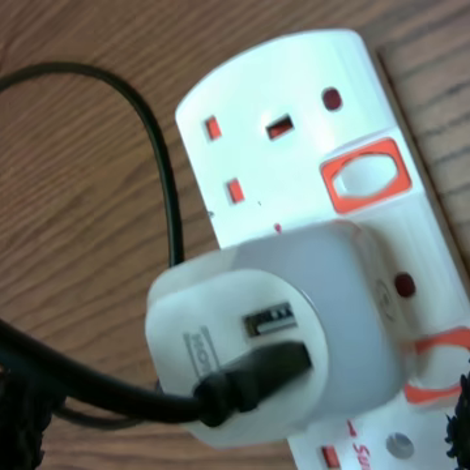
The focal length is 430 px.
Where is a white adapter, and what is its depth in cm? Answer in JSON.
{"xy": [294, 286], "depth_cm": 9.1}
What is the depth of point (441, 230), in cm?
11.5
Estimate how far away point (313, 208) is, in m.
0.122
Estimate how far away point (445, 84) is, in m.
0.126
